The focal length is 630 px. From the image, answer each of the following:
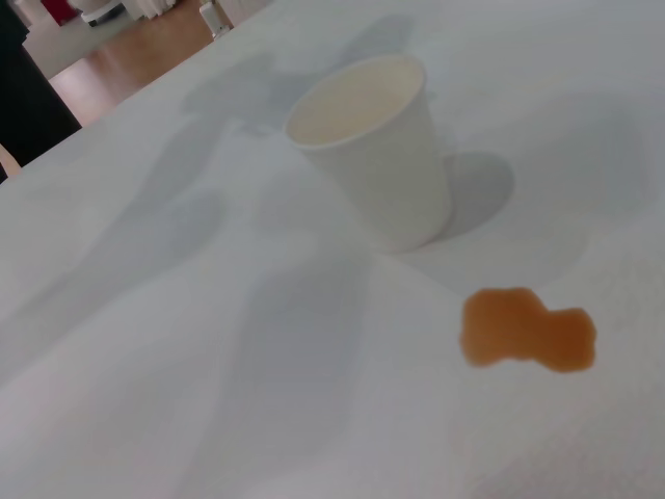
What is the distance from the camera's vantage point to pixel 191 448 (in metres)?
0.307

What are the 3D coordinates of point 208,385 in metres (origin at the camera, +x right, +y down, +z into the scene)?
(-0.069, 0.071, 0.333)

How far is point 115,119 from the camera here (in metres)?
0.686

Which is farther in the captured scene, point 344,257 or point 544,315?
point 344,257

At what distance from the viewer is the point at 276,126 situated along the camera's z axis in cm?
51.4

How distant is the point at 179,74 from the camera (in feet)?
2.298

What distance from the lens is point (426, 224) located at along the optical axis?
0.333 m

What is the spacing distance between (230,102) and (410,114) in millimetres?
335

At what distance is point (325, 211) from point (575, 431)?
213 millimetres

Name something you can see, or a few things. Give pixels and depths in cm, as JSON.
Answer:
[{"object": "stain", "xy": [529, 329], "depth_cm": 27.3}, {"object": "cup", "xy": [374, 146], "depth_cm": 29.1}]

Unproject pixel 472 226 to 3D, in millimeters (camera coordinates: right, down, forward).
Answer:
(70, -14, 334)

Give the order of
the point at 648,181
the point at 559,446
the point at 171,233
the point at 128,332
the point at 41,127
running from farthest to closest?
1. the point at 41,127
2. the point at 171,233
3. the point at 128,332
4. the point at 648,181
5. the point at 559,446

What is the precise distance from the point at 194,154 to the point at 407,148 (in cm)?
28.9

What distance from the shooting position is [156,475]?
30.4 centimetres

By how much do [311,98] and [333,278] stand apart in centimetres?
9.9

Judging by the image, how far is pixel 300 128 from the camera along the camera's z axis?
32.8 cm

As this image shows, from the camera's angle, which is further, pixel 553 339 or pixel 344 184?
pixel 344 184

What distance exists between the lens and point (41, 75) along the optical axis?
1098mm
